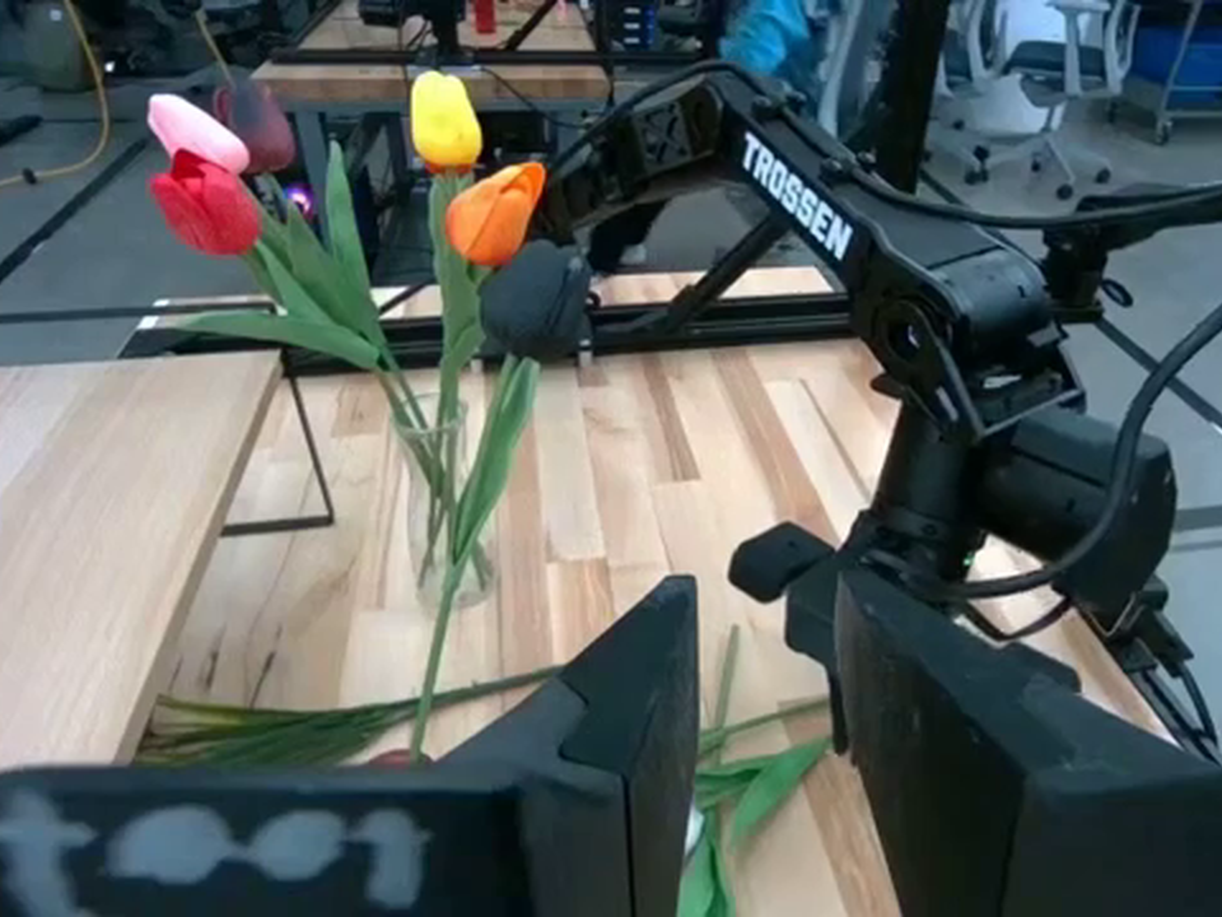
[request] How long would the yellow tulip seen at <444, 113> be if I held it up to a ruler? Measure in centimeters. Format: JSON
[reply] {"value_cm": 5}
[request] How wide should I open the fingers to get around the yellow tulip seen at <444, 113>? Measure in centimeters. Format: JSON
[reply] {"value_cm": 3}
[request] How far is the smooth green leaf seen at <772, 788> away from the yellow tulip seen at <444, 113>? Measure in centimeters. Format: JSON
[reply] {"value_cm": 40}
[request] camera to the smooth green leaf seen at <772, 788> distance pls
Measure in centimeters. Format: JSON
[reply] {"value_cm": 46}
